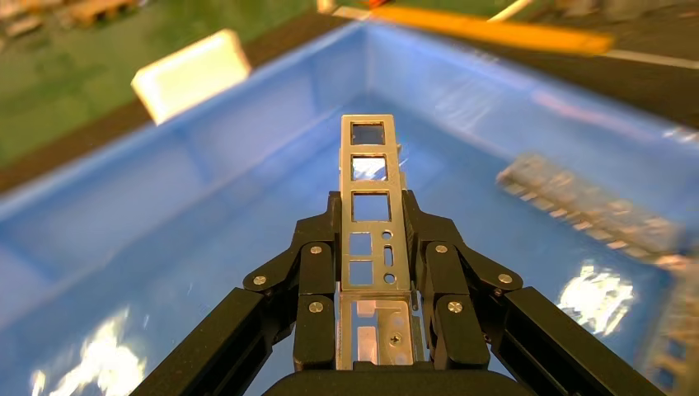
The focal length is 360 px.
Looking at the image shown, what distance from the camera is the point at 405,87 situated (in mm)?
342

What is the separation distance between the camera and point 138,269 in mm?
247

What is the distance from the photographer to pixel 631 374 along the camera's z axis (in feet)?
0.255

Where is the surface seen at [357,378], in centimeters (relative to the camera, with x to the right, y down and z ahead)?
(0.1, 3.5, 7.2)

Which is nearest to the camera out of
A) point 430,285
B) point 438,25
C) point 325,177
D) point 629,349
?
point 430,285

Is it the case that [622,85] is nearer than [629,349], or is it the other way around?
[629,349]

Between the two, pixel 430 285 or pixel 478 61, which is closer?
pixel 430 285

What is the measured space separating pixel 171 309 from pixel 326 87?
237 mm

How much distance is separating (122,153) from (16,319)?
0.404ft

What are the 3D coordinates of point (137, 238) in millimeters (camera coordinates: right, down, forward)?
(-157, 27, 262)

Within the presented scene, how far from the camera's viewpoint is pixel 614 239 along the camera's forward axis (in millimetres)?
257

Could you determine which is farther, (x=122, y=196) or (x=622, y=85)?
(x=622, y=85)

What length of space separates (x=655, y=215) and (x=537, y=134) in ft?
0.323

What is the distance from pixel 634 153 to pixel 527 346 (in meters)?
0.219

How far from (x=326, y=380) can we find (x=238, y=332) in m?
0.032

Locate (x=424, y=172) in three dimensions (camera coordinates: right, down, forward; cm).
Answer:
(6.3, -2.6, 30.2)

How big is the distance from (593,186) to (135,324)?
1.110 ft

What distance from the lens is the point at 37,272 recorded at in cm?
24.2

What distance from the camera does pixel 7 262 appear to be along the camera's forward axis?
0.751 ft

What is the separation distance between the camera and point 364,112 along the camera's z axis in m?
0.354

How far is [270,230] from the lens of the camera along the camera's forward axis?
0.874 ft

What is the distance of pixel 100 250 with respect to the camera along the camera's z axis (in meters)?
0.257

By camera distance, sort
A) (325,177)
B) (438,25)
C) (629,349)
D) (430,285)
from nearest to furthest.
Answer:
(430,285) → (629,349) → (325,177) → (438,25)
